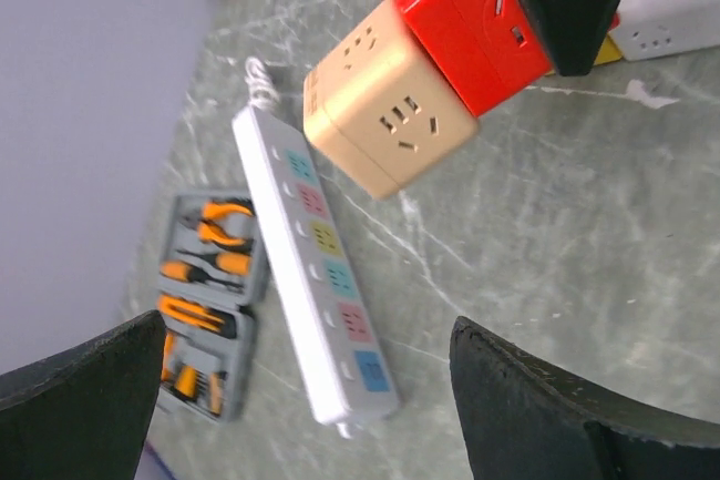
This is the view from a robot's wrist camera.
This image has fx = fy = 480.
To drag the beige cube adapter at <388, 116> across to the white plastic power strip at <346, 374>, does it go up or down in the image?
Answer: down
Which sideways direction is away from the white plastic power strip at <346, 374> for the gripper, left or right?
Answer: left
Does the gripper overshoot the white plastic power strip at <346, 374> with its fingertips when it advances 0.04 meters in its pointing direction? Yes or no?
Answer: no
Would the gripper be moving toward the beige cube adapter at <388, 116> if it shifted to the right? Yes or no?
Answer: yes
